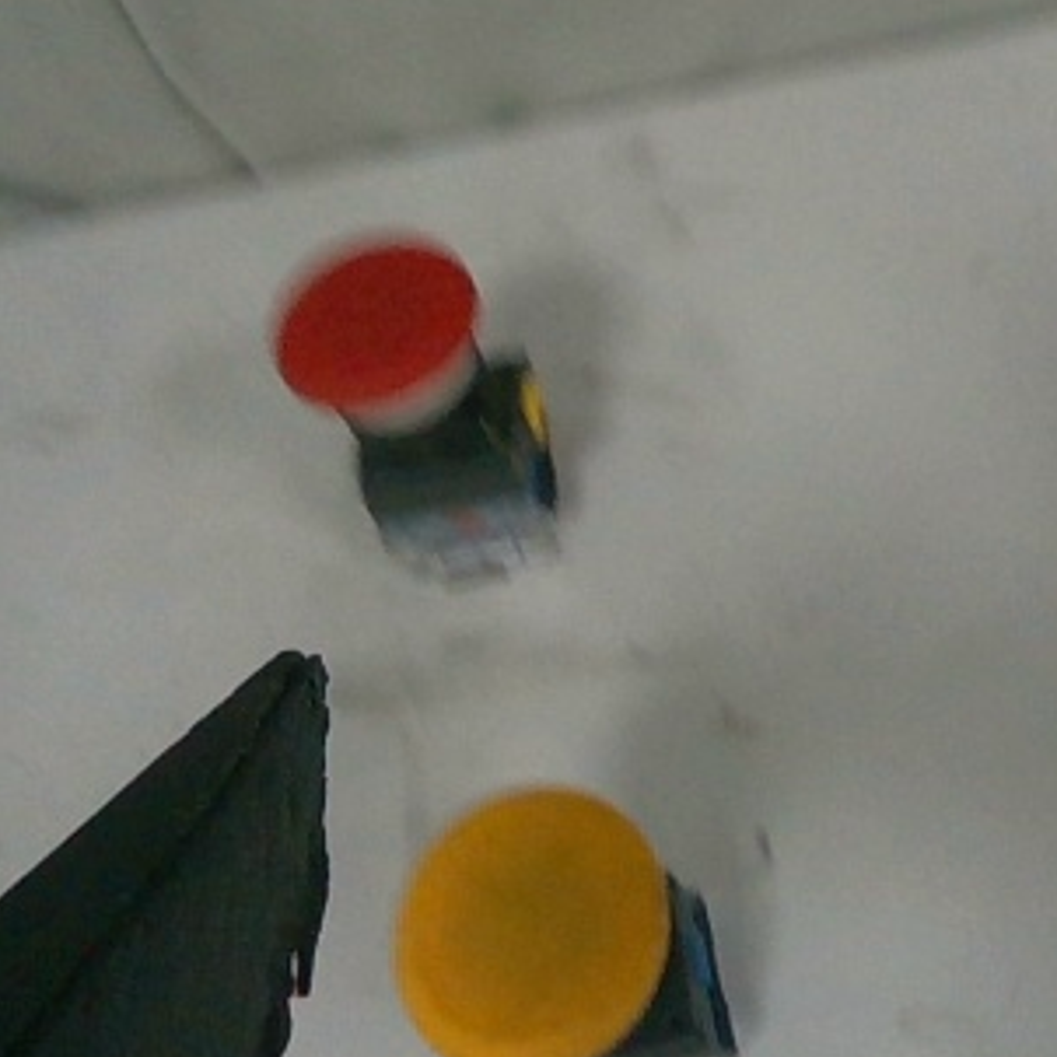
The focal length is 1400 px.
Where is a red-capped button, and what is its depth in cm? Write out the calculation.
Pixel: (379, 320)
Edge pixels: (281, 372), (469, 278)
Apparent size = √((469 − 281)² + (372 − 278)²) = 210 px
Physical size ≈ 3.5 cm
Depth = focal length × physical size ÷ apparent size = 1400 × 3.5 ÷ 210 = 23.3 cm
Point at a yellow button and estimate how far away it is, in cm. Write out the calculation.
Pixel: (533, 922)
Edge pixels: (397, 936), (666, 936)
Apparent size = 666 − 397 = 269 px
Physical size ≈ 3.6 cm
Depth = focal length × physical size ÷ apparent size = 1400 × 3.6 ÷ 269 = 18.7 cm
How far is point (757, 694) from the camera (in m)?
0.273
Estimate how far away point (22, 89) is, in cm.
33.0
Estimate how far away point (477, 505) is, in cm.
27.2
